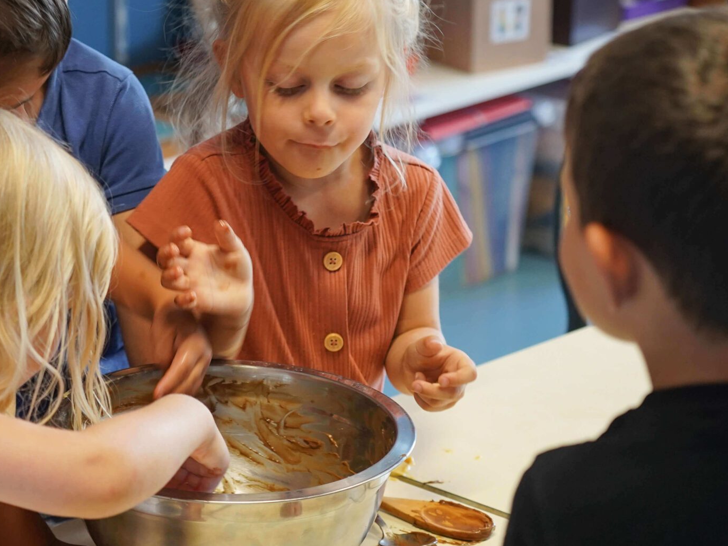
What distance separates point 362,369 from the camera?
154cm

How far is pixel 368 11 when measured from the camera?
1422mm

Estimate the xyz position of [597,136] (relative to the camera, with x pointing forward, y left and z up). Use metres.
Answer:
(0.78, -0.13, 0.07)

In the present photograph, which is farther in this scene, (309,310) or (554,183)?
(554,183)

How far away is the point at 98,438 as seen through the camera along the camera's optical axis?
3.29 ft

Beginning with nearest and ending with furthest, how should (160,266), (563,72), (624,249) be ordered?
(624,249) < (160,266) < (563,72)

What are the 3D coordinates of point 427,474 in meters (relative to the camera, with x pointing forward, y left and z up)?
(1.40, -0.06, -0.20)

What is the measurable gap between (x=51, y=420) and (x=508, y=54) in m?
2.32

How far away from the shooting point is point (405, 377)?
58.9 inches

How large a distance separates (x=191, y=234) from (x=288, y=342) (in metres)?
0.17

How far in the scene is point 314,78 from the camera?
140 cm

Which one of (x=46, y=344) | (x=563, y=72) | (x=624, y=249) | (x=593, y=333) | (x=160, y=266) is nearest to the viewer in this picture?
(x=624, y=249)

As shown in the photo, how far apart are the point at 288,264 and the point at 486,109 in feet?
6.56

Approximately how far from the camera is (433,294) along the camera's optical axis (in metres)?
1.56

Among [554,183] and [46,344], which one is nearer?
[46,344]

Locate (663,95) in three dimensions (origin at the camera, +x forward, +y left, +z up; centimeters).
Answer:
(75, -16, 9)

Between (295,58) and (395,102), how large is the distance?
0.57ft

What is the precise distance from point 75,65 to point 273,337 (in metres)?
0.38

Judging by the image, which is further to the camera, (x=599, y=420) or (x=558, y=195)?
(x=558, y=195)

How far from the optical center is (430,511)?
1.30m

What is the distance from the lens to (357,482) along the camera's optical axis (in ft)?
3.57

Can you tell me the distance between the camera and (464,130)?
10.9 feet

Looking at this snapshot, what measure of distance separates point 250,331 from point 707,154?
0.84 meters
